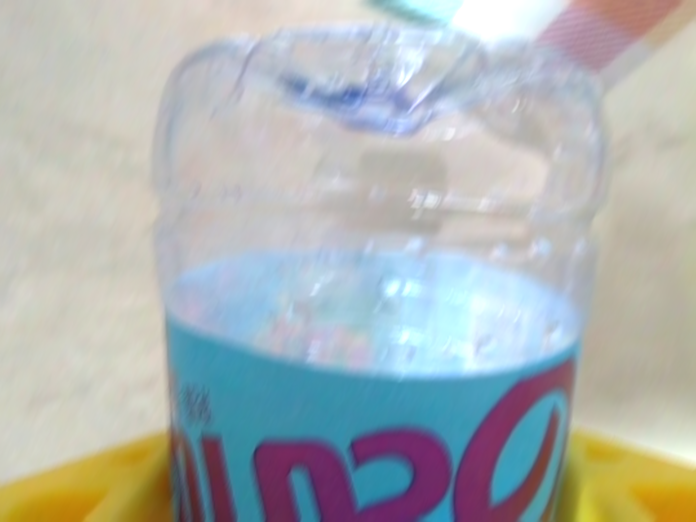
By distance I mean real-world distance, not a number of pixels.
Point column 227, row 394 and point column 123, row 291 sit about 11.8 inches from each other.
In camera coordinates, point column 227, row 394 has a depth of 2.7 inches.
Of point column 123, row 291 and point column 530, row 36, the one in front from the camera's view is point column 123, row 291.
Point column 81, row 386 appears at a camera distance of 12.2 inches.
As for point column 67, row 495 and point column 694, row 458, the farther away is point column 694, row 458.
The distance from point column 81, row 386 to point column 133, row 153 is 6.5 inches.
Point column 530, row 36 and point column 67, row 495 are 22.4 inches apart.
